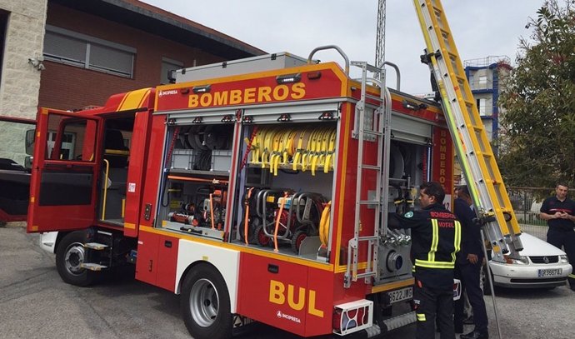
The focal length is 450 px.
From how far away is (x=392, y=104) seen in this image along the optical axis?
166 inches

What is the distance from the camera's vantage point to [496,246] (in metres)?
4.32

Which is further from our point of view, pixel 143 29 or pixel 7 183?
pixel 143 29

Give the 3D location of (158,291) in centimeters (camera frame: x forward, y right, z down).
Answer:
(670, -191, 181)

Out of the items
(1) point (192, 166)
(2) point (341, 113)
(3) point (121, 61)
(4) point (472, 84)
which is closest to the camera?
(2) point (341, 113)

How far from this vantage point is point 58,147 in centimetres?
636

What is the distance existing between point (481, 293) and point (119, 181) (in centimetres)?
516

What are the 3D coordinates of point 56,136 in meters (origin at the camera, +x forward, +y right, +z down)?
(6.38, -3.27, -0.47)

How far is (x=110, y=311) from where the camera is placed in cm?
559

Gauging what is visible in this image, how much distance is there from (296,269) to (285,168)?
1.06 metres

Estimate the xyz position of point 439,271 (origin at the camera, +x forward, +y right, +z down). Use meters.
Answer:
(3.82, 1.29, 0.87)

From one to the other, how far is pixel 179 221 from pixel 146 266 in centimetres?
66

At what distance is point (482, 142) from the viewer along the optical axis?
15.5ft

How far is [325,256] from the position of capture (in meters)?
3.82

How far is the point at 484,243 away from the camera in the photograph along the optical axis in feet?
14.3

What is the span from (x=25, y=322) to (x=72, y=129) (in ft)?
9.35

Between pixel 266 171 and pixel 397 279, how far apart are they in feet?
5.98

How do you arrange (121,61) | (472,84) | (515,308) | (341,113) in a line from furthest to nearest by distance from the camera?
(472,84) > (121,61) > (515,308) > (341,113)

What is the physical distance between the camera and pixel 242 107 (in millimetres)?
4551

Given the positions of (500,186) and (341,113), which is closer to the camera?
(341,113)

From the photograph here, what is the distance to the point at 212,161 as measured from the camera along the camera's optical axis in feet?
16.7

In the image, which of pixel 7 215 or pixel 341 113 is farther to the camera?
pixel 7 215

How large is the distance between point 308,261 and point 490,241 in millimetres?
1890
